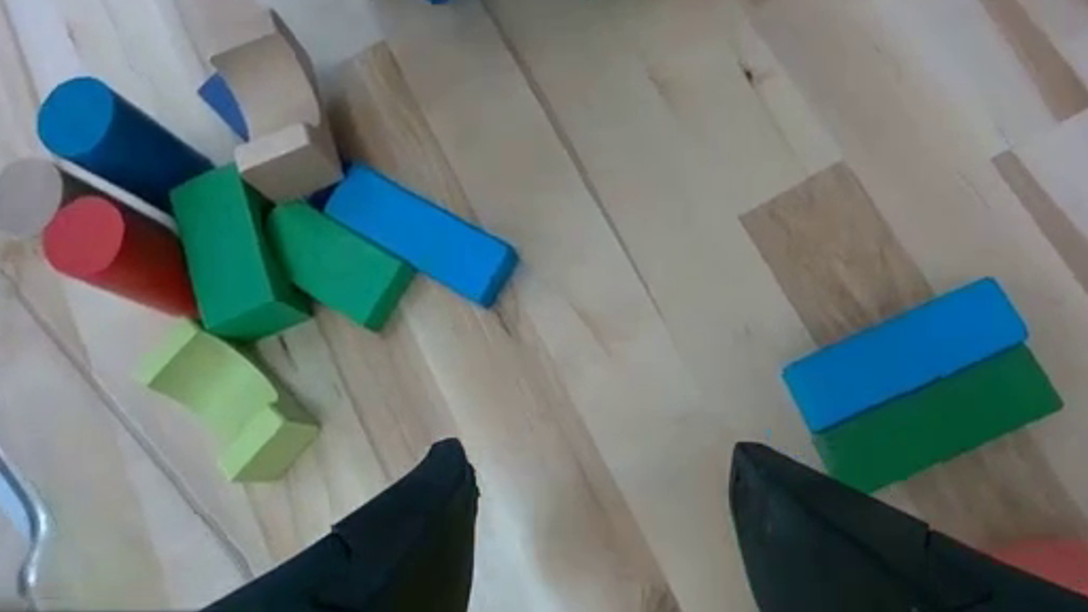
The straight-line distance between the green bar near (997, 396) and the blue bar near (96, 130) is 320 millimetres.
The blue block near (950, 332) is roughly 25 millimetres across.
The span of the blue block near (950, 332) along its longest direction is 78 millimetres.
In reality, the blue bar near (96, 130) is 28 millimetres wide.
